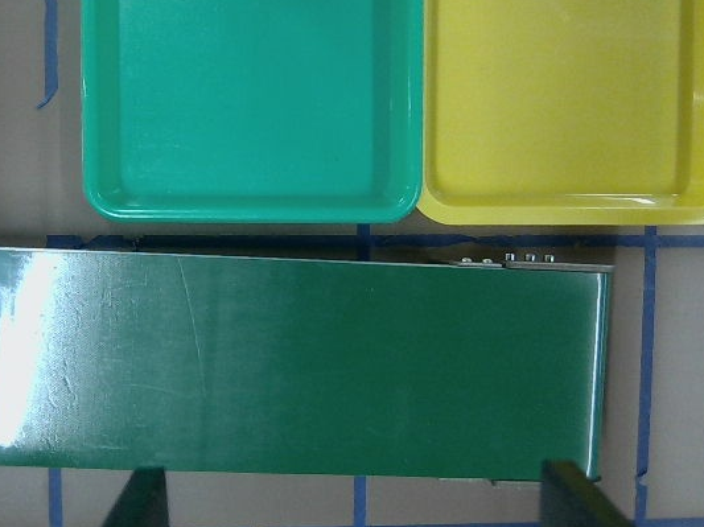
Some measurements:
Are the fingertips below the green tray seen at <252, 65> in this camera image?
Yes
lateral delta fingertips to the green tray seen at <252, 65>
Left: 0.052 m
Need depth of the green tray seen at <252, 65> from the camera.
About 0.475 m
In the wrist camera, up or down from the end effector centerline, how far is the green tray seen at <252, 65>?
Up: 0.169 m
